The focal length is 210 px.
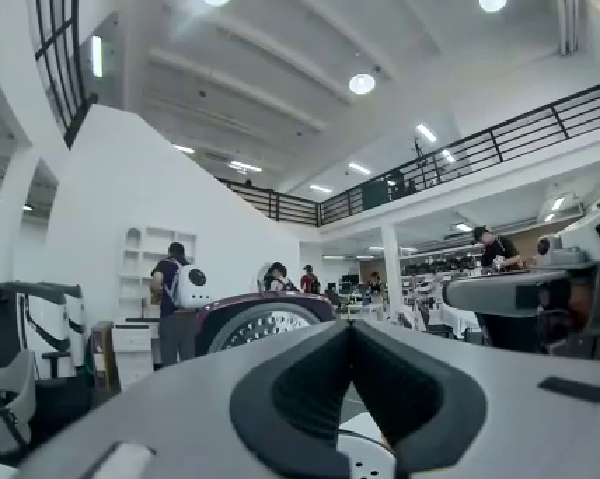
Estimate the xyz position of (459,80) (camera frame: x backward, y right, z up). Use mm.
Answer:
(-3091, 3427, 3585)

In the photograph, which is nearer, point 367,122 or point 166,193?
point 166,193

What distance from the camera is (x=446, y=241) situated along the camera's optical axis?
248.62 inches

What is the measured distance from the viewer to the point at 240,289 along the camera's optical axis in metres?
3.439

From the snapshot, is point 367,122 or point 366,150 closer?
point 367,122

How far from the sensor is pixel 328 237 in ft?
19.619

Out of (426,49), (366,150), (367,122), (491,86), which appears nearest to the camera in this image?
(491,86)

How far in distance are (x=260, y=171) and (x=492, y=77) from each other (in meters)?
8.066

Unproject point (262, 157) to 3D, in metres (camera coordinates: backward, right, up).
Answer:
(-7.943, -1.516, 3.143)

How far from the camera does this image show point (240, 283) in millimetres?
3461

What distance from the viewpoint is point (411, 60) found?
3648 mm

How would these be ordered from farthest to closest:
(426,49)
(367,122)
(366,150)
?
(366,150)
(367,122)
(426,49)

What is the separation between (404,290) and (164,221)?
15.641ft

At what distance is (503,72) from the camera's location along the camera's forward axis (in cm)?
225.6

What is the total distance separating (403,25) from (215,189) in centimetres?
511.4

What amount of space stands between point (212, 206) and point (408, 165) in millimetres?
4247

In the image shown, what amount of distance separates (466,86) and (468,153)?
1.685 m

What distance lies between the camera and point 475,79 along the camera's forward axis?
2785 mm

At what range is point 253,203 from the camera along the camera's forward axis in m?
5.644

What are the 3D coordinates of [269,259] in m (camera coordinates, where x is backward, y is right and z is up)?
(-3.917, -0.550, -0.371)

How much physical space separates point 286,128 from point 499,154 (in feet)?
19.633

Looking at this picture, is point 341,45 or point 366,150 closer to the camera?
point 341,45

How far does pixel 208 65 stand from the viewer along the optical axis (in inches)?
166.19
